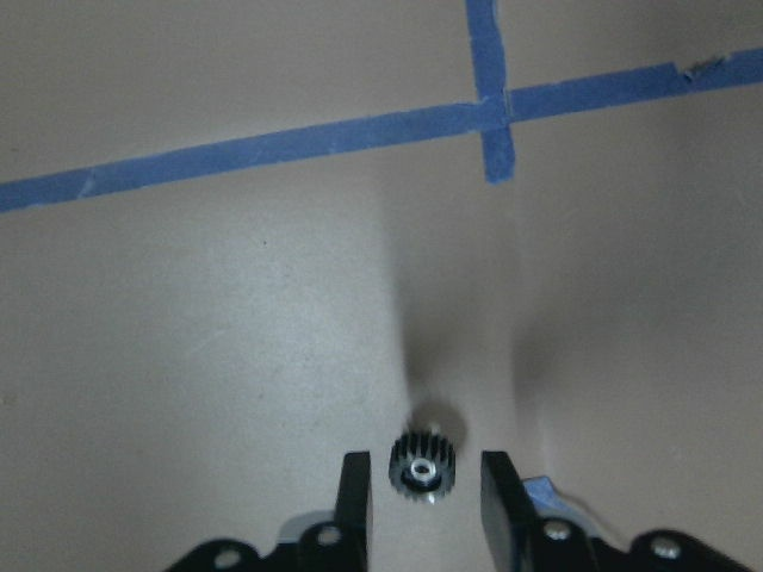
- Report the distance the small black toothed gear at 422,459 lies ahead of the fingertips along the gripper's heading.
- 1 in
